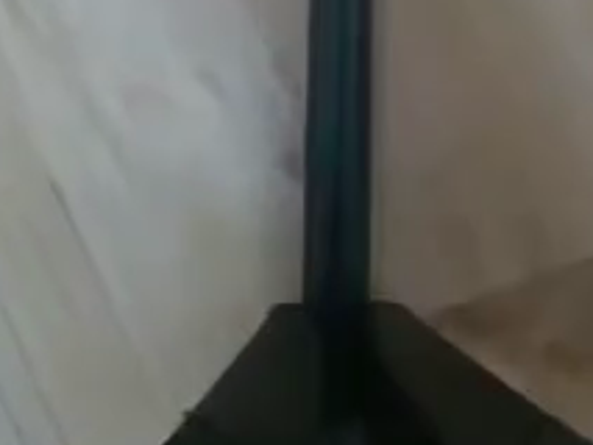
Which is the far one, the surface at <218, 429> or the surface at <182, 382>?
surface at <182, 382>

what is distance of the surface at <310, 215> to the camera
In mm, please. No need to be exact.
106

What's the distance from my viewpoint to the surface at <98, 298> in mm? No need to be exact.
115

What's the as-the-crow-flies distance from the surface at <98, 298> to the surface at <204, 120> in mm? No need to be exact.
27

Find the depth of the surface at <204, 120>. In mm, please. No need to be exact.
108

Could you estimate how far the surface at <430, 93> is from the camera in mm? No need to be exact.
103

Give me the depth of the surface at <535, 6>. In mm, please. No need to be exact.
100

